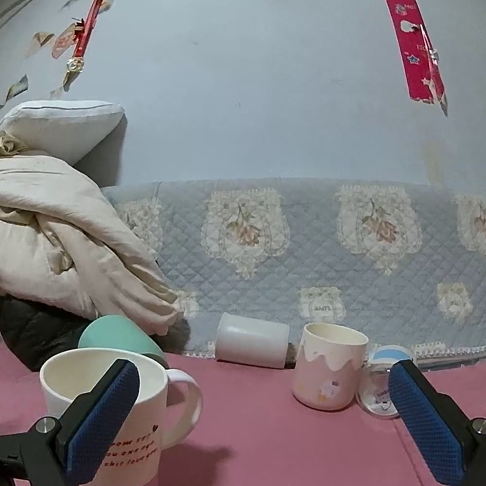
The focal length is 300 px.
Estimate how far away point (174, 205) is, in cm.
66.9
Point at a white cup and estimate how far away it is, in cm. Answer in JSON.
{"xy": [253, 339], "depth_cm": 44.6}
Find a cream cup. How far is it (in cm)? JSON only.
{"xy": [331, 368], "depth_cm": 32.0}
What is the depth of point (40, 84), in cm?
78.6
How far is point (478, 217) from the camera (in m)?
0.57
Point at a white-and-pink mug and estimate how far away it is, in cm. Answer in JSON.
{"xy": [139, 467], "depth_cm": 13.2}
